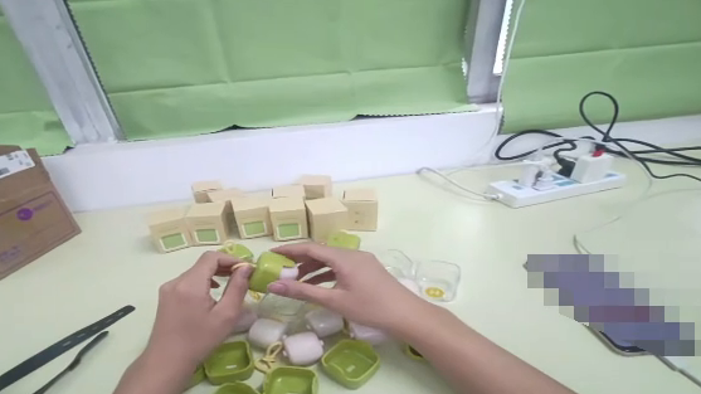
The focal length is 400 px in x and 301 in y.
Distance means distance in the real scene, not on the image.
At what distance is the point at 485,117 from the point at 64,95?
0.766 metres

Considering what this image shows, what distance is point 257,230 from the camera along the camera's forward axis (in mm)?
607

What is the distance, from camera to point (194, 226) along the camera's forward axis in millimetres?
562

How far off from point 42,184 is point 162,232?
213 millimetres

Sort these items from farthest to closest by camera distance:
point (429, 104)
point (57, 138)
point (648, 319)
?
1. point (429, 104)
2. point (57, 138)
3. point (648, 319)

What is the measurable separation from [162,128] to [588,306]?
78.6 centimetres

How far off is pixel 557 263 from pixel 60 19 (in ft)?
2.774

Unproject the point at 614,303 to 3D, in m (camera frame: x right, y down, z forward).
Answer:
(0.267, 0.146, 0.448)

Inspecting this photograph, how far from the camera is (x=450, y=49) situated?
0.854 meters

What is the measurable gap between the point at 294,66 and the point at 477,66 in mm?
353

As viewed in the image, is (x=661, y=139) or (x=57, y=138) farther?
(x=661, y=139)

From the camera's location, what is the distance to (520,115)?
834 mm

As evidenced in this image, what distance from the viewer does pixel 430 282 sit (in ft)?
1.539

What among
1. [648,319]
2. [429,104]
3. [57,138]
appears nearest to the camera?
[648,319]

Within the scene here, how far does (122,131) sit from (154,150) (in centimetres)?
11.5

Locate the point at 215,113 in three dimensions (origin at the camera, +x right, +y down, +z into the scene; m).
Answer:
(-0.276, -0.223, 0.797)

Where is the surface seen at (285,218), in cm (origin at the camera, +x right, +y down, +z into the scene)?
(-9.6, 4.1, 57.9)

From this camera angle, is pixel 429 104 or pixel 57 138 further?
pixel 429 104

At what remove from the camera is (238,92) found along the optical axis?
0.787 meters

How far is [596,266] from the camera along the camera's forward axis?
0.465 meters

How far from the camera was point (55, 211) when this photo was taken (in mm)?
580

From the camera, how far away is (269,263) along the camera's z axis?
14.19 inches
